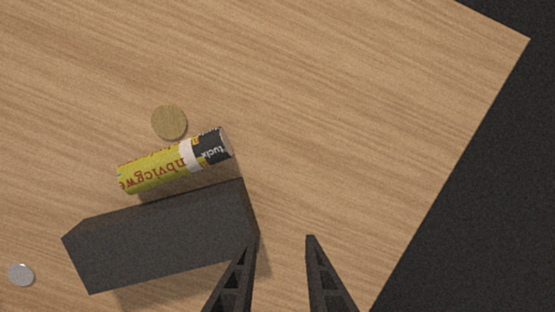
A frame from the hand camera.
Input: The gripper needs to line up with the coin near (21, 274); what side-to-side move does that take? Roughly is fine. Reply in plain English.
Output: Close to 189 mm to the left.
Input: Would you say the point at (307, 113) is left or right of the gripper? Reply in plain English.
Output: Pretty sure it's right.
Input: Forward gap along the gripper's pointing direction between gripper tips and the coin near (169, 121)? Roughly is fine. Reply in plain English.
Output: Still 78 mm.
